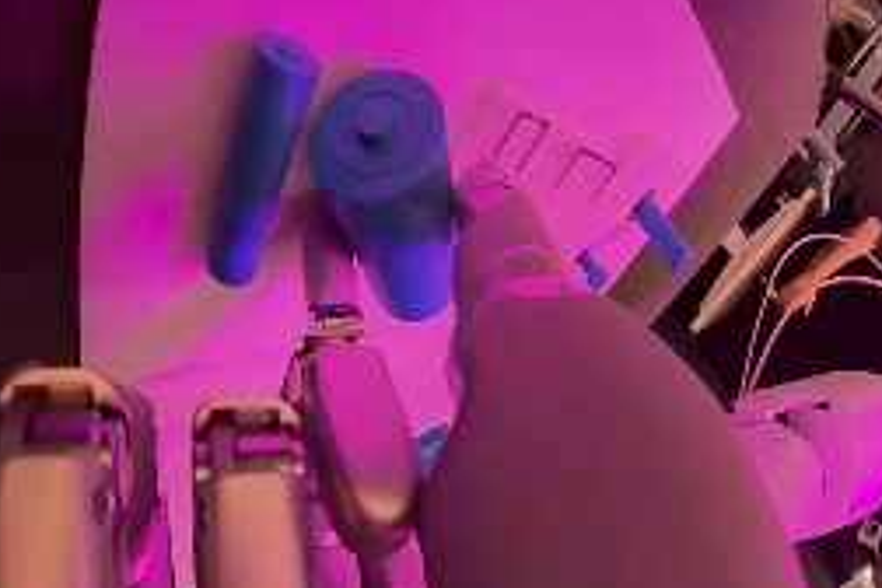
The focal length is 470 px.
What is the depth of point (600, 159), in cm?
17.1
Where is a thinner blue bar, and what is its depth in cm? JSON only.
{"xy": [260, 155], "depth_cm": 9.2}
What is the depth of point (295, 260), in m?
0.143
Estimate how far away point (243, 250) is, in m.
0.105
